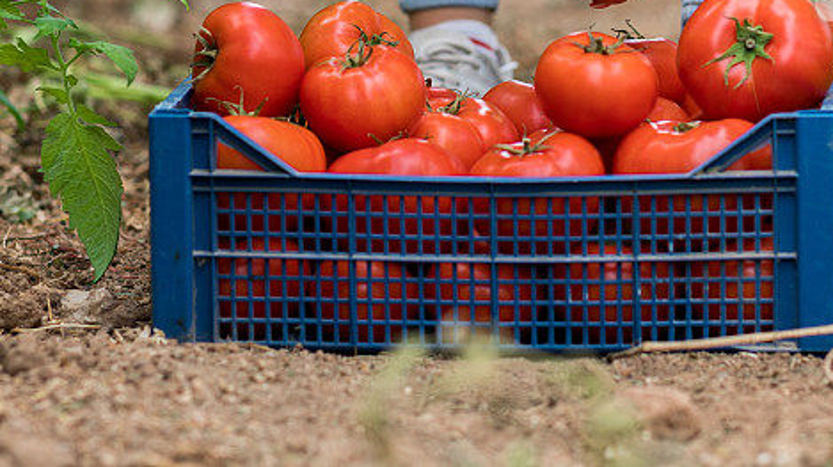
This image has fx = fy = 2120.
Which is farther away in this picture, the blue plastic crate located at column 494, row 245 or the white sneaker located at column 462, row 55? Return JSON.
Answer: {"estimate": "white sneaker"}
